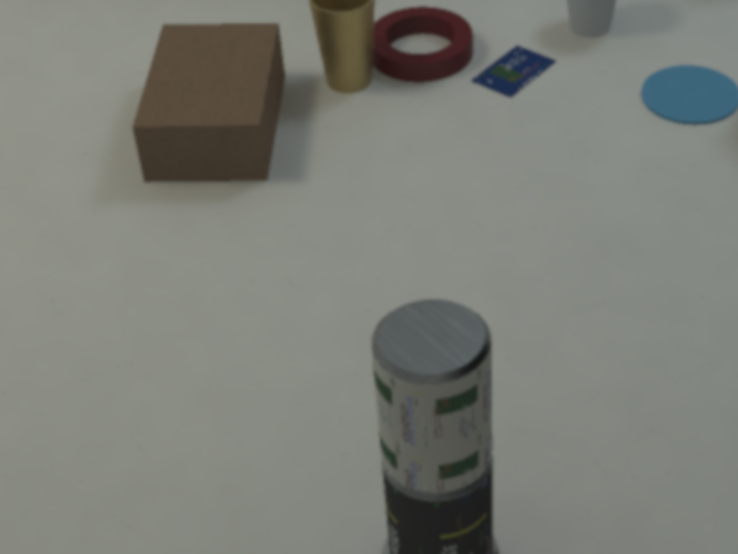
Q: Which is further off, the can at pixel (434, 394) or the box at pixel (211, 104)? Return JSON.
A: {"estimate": "box"}
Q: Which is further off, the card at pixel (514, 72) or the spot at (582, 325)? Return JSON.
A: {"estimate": "card at pixel (514, 72)"}
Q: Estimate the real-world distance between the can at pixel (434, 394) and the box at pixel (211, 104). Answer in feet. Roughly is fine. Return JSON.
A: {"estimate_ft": 2}
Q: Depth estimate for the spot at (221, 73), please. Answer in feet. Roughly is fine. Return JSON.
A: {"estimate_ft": 5}
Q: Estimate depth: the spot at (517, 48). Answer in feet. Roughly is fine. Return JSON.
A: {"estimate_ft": 5}
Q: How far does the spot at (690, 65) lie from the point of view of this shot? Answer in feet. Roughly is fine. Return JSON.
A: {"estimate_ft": 5}
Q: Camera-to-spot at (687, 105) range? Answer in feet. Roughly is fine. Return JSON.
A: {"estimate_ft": 5}
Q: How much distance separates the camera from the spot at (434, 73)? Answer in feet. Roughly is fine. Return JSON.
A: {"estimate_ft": 5}
